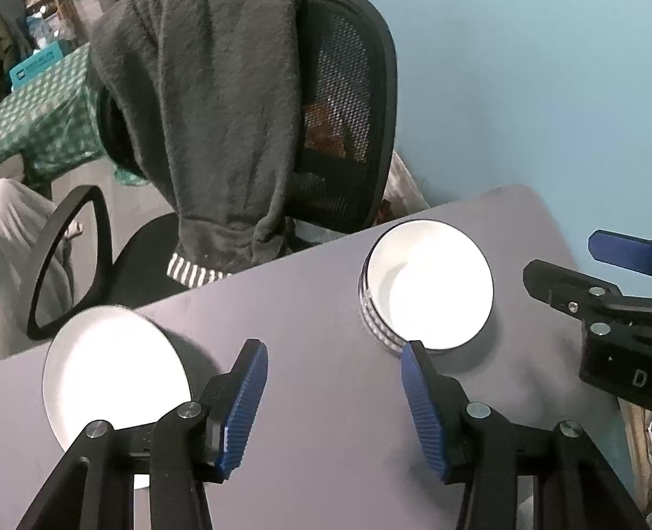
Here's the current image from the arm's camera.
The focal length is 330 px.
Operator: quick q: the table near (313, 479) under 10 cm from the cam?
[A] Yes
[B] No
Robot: [B]
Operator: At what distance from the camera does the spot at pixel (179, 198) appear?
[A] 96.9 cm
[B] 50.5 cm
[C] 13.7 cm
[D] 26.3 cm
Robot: [B]
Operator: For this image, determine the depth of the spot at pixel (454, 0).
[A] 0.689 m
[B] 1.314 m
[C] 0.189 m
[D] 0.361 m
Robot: [D]
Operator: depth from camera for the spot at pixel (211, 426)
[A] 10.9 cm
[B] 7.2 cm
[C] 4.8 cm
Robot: [B]
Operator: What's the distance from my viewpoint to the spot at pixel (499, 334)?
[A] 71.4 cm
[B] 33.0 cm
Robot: [B]
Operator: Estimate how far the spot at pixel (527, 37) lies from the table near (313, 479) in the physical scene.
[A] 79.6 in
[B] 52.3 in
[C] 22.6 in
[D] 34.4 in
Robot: [C]
